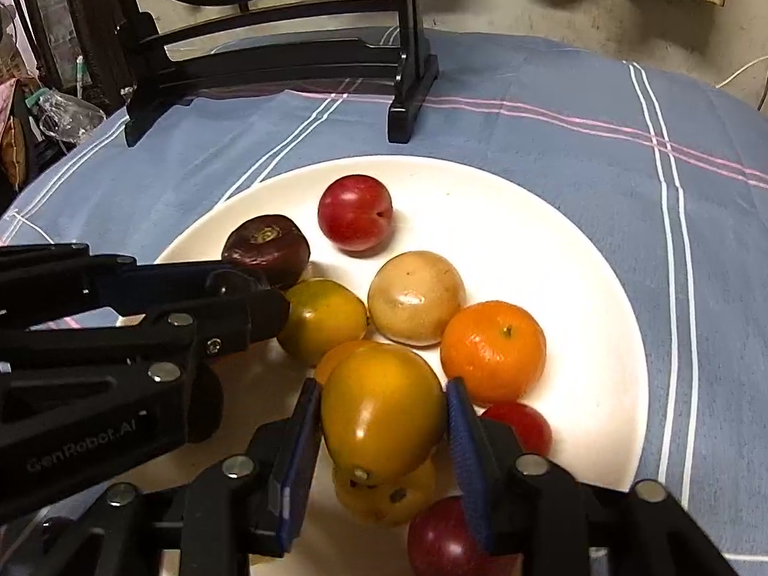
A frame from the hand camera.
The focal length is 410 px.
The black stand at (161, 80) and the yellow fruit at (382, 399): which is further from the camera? The black stand.
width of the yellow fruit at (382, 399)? 3.7 cm.
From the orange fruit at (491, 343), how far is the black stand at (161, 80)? 50.1 cm.
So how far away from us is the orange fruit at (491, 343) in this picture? 15.1 cm.
